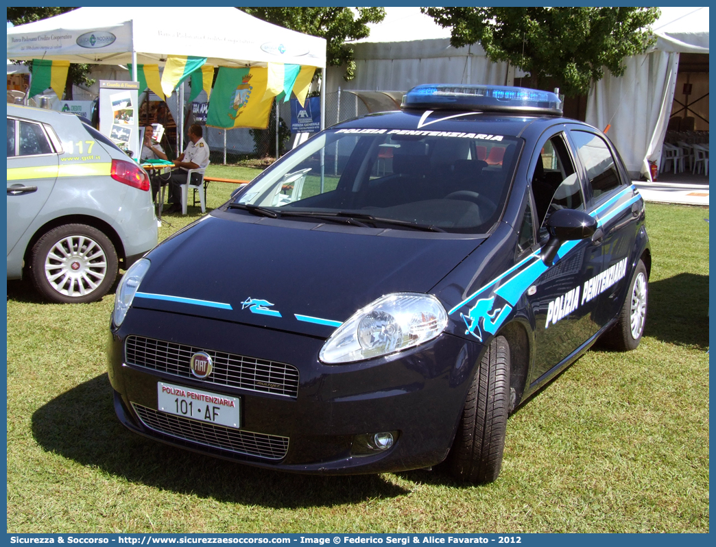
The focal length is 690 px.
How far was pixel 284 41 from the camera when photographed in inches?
441

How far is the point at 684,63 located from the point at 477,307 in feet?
69.9

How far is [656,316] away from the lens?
235 inches

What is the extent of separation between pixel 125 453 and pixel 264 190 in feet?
5.19

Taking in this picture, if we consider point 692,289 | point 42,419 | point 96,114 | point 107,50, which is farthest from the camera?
point 96,114

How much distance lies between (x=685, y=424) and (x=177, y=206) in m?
8.65

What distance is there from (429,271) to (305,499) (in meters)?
1.10

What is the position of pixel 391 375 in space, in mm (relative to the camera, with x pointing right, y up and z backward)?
(126, -386, -2617)

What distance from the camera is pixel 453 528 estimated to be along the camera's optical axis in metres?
2.76

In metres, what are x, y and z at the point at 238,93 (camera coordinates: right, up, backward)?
(-2.26, 3.41, -13.05)

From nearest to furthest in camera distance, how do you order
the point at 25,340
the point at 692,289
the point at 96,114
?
the point at 25,340
the point at 692,289
the point at 96,114

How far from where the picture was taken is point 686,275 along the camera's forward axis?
24.6 feet

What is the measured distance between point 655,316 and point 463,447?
3724 millimetres

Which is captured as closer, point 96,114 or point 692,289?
point 692,289

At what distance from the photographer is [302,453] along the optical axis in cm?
269

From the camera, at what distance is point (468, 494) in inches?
117

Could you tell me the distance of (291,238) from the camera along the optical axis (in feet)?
10.6

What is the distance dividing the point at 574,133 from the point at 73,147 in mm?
3926

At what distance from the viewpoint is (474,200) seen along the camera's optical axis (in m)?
3.43

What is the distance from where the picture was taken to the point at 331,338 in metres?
2.62

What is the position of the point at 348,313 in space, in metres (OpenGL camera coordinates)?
(-0.04, -0.16, -2.69)

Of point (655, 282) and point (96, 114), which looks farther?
point (96, 114)

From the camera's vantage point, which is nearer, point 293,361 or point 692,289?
point 293,361
